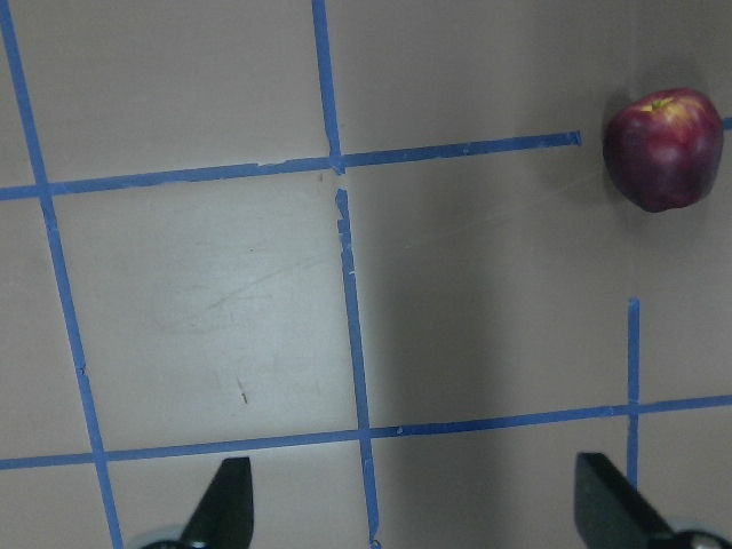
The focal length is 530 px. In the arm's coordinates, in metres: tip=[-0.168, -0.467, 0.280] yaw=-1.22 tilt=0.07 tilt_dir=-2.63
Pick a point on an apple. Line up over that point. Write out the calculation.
Apple: pixel (661, 143)
Where the gripper would land: (382, 283)
Error right in the image ≈ 0.190 m
Error up in the image ≈ 0.107 m
Image right, in the arm's axes = (cos(yaw), sin(yaw)) = (cos(-1.22), sin(-1.22)) = (0.344, -0.939)
Image up, in the arm's axes = (-sin(yaw), cos(yaw)) = (0.939, 0.344)
Move = error right × image right + error up × image up = 0.190 × (0.344, -0.939) + 0.107 × (0.939, 0.344) = (0.166, -0.142) m
Goal = tip + move = (-0.168, -0.467) + (0.166, -0.142) = (-0.002, -0.609) m
Length of the move = √(0.166² + (-0.142)²) = 0.218 m
Lined up before the move (within 0.02 m)? 0.218 ≥ 0.02, so no
